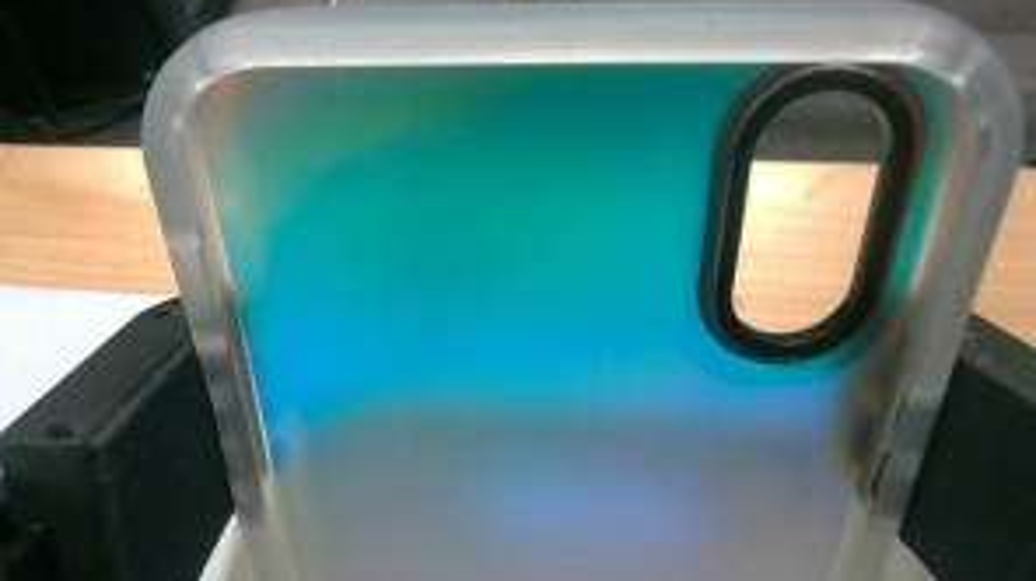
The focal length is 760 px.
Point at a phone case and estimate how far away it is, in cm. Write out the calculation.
Pixel: (575, 477)
Endpoints: (211, 384), (943, 384)
Size in pixels = 943 − 211 = 732 px
True size ≈ 7.8 cm
Distance from the camera = focal length × true size ÷ size in pixels = 760 × 7.8 ÷ 732 = 8.1 cm
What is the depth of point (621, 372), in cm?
8.2
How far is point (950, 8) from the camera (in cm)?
143.0
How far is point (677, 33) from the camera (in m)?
0.07
